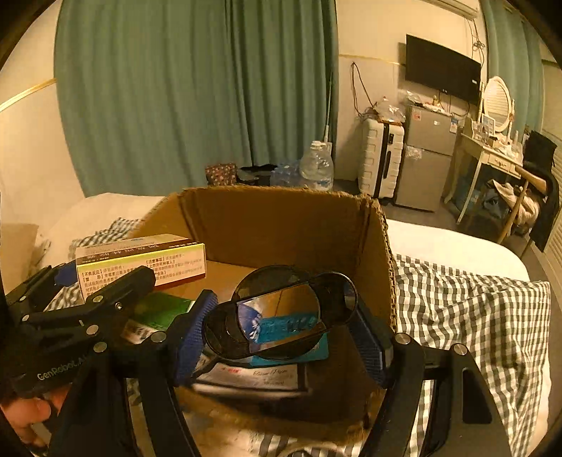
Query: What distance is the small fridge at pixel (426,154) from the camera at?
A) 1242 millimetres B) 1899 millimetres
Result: A
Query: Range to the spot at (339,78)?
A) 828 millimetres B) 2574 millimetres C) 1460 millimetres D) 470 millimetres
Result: C
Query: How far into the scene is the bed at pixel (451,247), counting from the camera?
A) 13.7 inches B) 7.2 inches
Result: A
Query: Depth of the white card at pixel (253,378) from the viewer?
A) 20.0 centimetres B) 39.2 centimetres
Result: A
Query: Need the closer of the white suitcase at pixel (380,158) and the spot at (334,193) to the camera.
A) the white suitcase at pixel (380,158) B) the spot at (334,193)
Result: B
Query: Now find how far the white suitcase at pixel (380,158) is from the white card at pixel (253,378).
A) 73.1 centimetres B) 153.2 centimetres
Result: B
